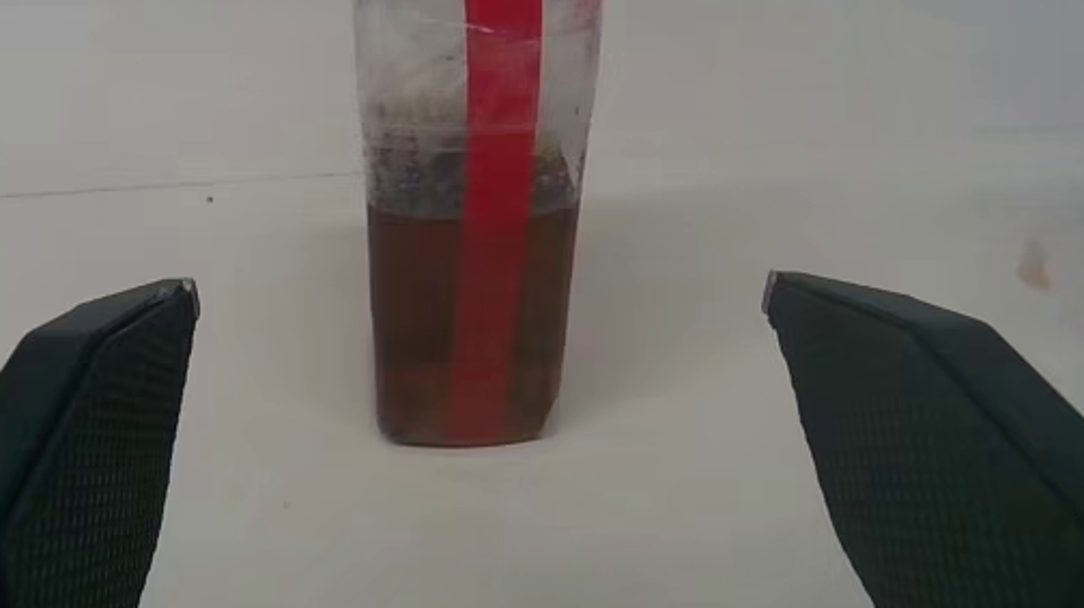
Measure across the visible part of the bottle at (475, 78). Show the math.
True span: about 4.5 cm
Opposite edges: (358, 78), (594, 78)
Span in pixels = 594 - 358 = 236 px
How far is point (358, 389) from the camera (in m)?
0.215
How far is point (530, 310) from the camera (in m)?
0.180
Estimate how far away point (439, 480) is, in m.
0.194
